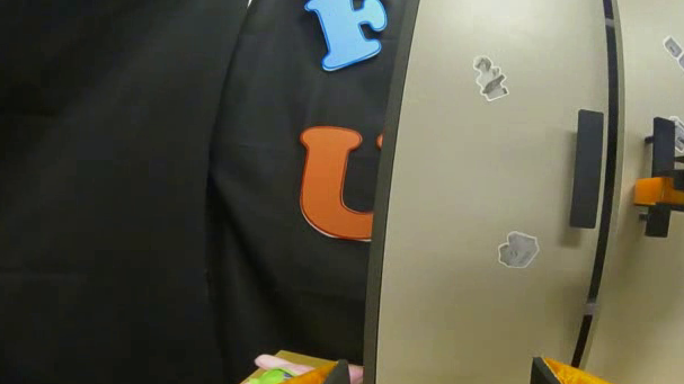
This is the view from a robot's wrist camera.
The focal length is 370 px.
> quick check: the shoe cabinet at (489,250) or the spot at pixel (302,330) closer to cam? Answer in a sentence.
The nearer to the camera, of the shoe cabinet at (489,250) and the spot at pixel (302,330), is the shoe cabinet at (489,250).
> camera to the spot at pixel (577,241) distance pls
(Unit: inches) Answer in a sentence.
From the look of it, the spot at pixel (577,241) is 12.7 inches from the camera.
> whats closer to the camera the spot at pixel (298,37) or the spot at pixel (179,242)
Answer in a sentence.
Between the spot at pixel (298,37) and the spot at pixel (179,242), the one closer to the camera is the spot at pixel (179,242).
> Along the viewing direction, how far away is the spot at pixel (294,94) in inches? Answer in a sentence.
From the look of it, the spot at pixel (294,94) is 34.3 inches from the camera.
> Along the viewing direction, how far away is the spot at pixel (236,348) in inches? Tell me briefly.
The depth of the spot at pixel (236,348) is 35.0 inches.
